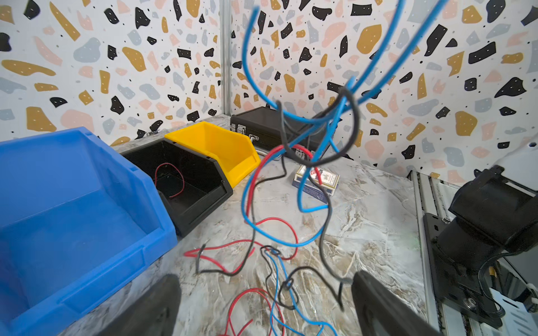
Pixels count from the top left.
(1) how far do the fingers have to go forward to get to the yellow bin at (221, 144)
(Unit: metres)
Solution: Approx. 0.387 m.
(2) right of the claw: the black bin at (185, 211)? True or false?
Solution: false
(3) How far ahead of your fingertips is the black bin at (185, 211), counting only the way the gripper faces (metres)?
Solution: About 0.163 m along the axis.
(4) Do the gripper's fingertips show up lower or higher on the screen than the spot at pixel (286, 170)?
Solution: The gripper's fingertips are lower in the shot.
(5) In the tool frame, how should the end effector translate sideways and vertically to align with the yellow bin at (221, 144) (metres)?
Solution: You'd move 0.110 m left and 0.060 m down.
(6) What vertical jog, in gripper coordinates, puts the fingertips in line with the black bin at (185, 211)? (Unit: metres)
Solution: The gripper should go 0.084 m down.
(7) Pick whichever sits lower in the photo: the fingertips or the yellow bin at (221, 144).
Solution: In the photo, the fingertips appear lower than the yellow bin at (221, 144).
